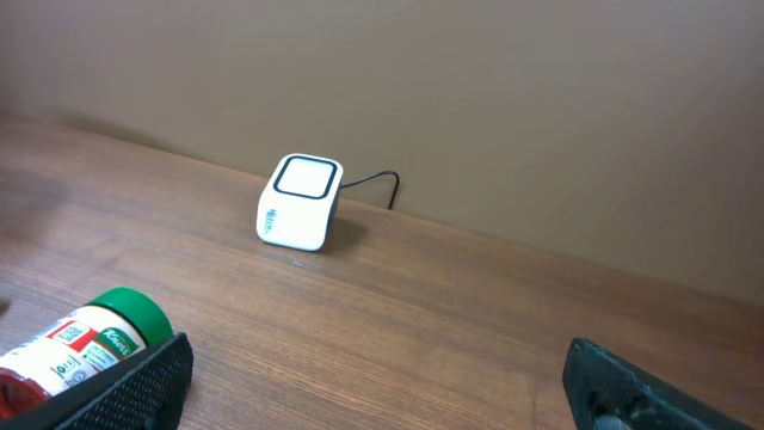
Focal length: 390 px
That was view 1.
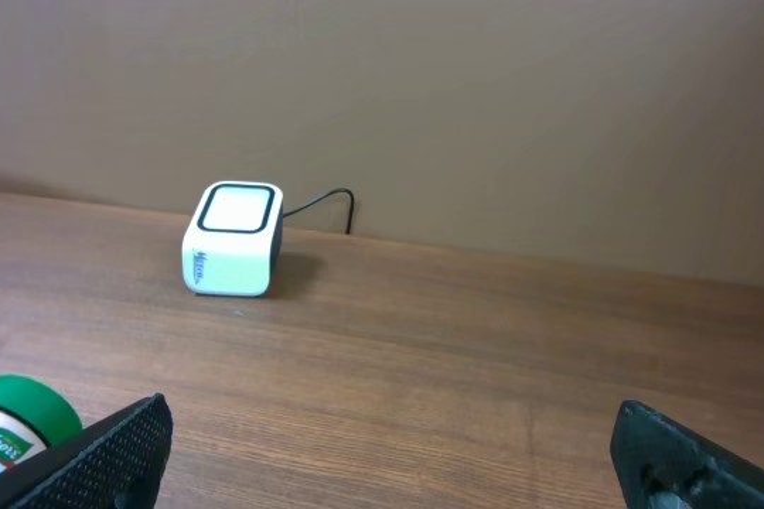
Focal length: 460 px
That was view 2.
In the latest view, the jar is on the left.
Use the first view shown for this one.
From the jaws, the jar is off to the left as seen in the photo.
